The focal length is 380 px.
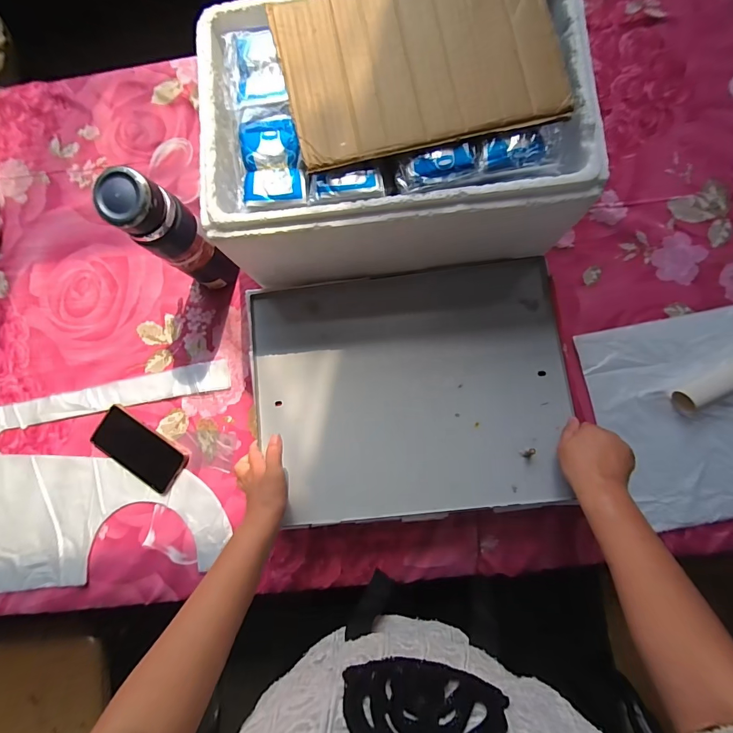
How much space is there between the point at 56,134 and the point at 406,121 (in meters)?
0.686

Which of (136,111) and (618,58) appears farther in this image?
(136,111)

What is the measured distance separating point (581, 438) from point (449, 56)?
0.441 meters

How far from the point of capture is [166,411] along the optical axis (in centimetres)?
64.0

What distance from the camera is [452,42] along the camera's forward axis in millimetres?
383

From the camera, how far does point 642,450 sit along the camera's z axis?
569 millimetres

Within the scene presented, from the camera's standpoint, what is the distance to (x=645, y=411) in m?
0.575

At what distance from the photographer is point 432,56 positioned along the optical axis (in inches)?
15.10

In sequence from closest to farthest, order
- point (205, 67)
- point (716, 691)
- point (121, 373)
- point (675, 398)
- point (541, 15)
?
point (716, 691) → point (541, 15) → point (205, 67) → point (675, 398) → point (121, 373)

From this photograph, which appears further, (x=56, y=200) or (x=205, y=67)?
(x=56, y=200)

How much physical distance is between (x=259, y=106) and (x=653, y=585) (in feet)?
1.953

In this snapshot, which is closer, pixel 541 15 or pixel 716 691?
pixel 716 691

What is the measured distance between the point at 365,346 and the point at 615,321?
0.394 metres

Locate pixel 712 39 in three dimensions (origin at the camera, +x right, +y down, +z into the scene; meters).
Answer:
(0.556, -0.525, 0.610)

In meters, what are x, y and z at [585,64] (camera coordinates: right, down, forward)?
(0.226, -0.312, 0.393)

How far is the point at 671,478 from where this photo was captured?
21.98 inches

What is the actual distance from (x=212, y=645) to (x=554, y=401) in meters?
0.472

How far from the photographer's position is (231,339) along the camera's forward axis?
0.647 m

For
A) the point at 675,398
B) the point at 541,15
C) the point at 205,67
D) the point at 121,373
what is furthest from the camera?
the point at 121,373

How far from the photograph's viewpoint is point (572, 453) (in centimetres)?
45.3

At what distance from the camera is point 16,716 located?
2.399ft

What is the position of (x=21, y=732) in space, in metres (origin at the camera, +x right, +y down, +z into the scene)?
(-0.655, 0.694, 0.722)

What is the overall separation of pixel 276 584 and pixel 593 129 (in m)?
0.727
